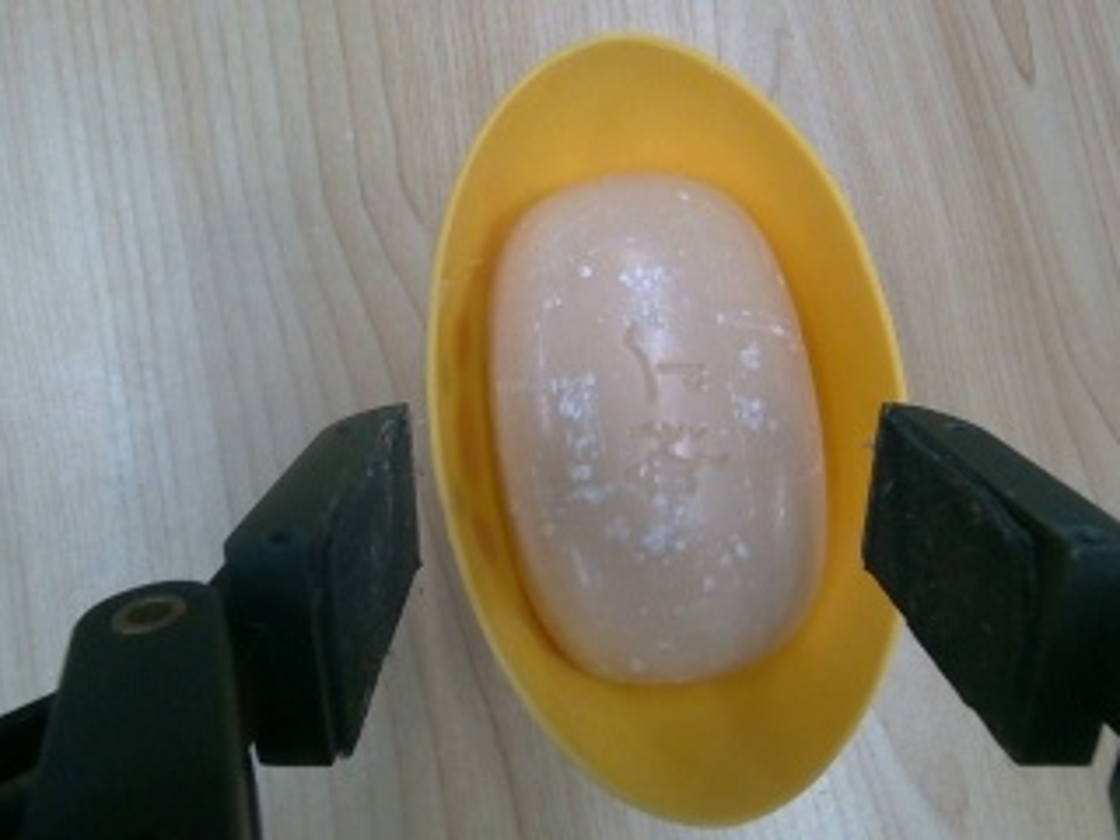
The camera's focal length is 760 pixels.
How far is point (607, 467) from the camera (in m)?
0.107
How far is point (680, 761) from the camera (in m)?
0.104
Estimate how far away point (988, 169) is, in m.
0.185
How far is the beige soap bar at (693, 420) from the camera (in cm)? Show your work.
Actual size ≈ 4.7 cm
Edges: (502, 453), (813, 401)
Size in pixels = √((813 - 502)² + (453 - 401)²) = 315 px
Depth = focal length × actual size / size in pixels = 760 × 4.7 / 315 = 11.3 cm
